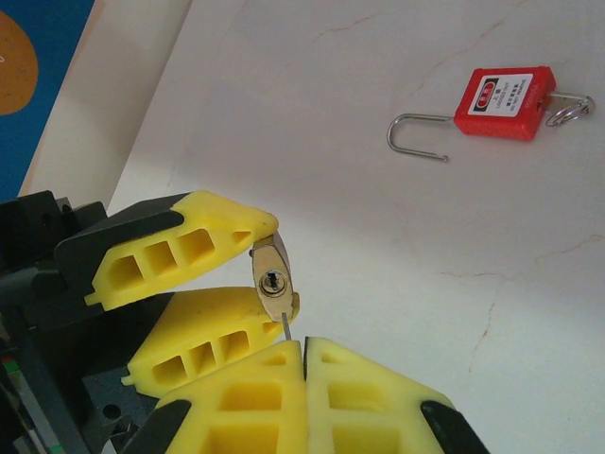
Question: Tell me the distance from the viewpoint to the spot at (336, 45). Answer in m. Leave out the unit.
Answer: 0.373

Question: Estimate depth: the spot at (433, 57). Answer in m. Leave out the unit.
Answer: 0.290

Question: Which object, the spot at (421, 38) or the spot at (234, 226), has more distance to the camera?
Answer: spot at (421, 38)

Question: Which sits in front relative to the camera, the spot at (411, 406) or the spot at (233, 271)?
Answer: spot at (411, 406)

